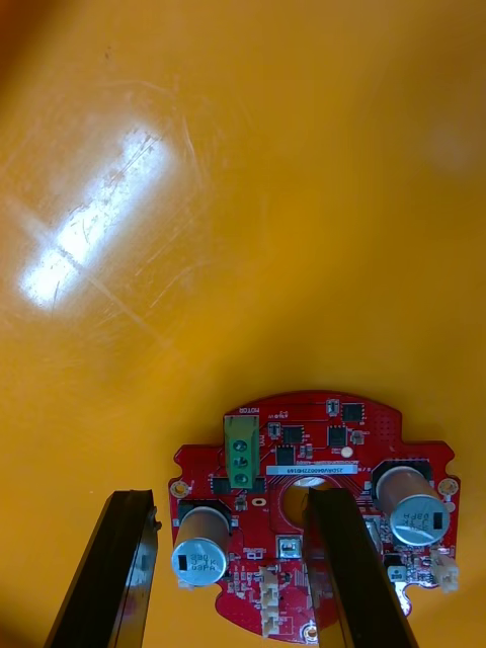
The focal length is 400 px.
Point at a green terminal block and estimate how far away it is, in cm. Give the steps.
Pixel: (242, 439)
Edge pixels: (241, 416), (241, 488)
Size in the image = 488 - 416 = 72 px
Physical size ≈ 2.0 cm
Depth = focal length · physical size / size in the image = 400 · 2.0 / 72 = 11.1 cm
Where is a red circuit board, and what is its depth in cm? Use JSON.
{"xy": [255, 532], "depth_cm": 12.9}
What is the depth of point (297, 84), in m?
0.095
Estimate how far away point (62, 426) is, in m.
0.130
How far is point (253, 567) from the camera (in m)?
0.131
